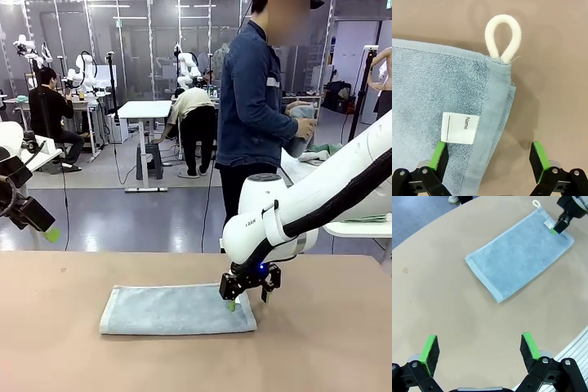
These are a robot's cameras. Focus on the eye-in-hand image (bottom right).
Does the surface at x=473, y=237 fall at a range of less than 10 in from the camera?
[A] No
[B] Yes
A
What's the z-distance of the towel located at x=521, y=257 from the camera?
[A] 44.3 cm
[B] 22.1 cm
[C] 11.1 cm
A
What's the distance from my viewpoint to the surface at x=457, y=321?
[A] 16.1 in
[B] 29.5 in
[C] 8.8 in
A
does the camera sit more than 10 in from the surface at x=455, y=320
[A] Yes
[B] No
A
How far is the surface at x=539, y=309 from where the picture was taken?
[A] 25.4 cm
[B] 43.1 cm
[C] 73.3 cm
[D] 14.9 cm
B
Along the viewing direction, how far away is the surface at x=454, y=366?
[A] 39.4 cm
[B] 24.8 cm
A
